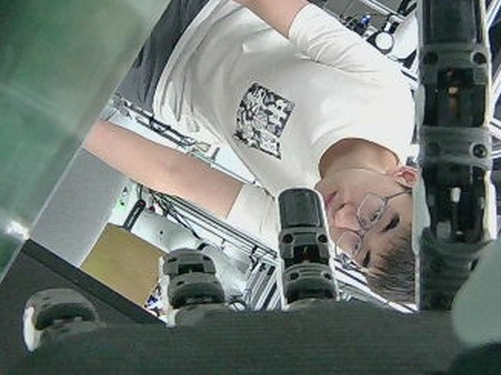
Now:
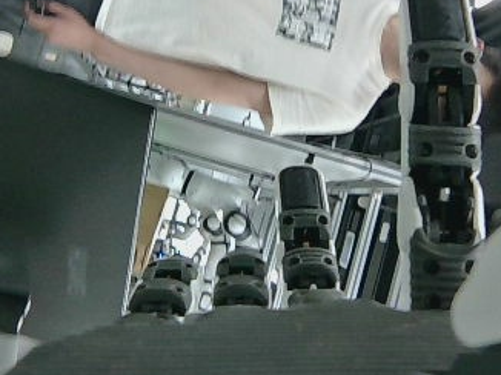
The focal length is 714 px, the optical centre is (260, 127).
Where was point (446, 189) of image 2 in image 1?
moved
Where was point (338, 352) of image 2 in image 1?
on the gripper
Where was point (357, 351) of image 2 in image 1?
on the gripper
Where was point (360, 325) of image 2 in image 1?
on the gripper
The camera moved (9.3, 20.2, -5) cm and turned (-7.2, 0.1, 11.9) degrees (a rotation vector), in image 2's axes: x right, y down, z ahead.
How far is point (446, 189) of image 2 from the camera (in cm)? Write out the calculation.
Same point in image 1: it moved, so can't triangulate
Estimated depth ≈ 18.2 cm
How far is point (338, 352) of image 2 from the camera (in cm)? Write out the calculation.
Same point in image 1: it moves with the camera, so can't triangulate
Estimated depth ≈ 11.2 cm
